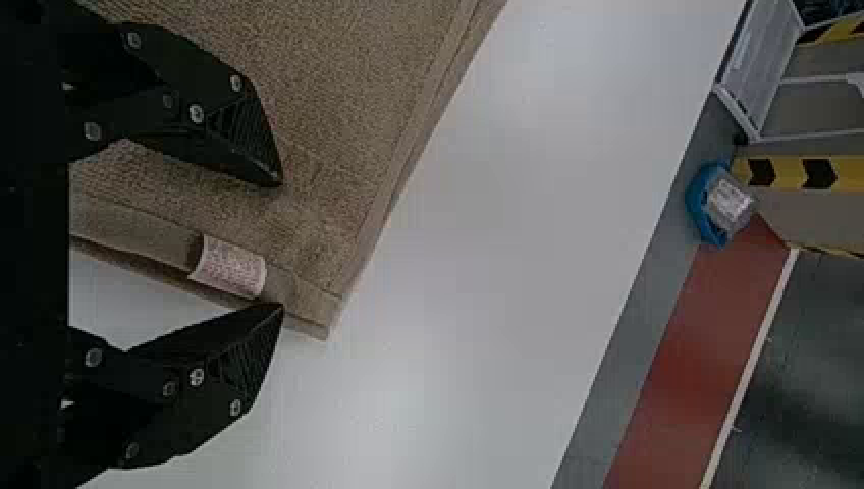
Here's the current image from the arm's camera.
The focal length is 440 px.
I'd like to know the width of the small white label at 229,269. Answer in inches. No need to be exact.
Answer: 1 in.
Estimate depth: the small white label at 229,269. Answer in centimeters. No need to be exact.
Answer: 18 cm.
